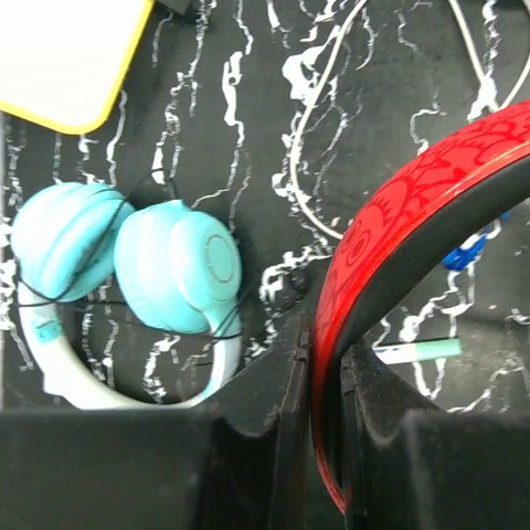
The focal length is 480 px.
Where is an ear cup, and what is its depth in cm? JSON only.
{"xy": [62, 220], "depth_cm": 30.8}
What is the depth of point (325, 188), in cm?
33.9
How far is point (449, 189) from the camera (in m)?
0.094
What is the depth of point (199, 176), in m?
0.360
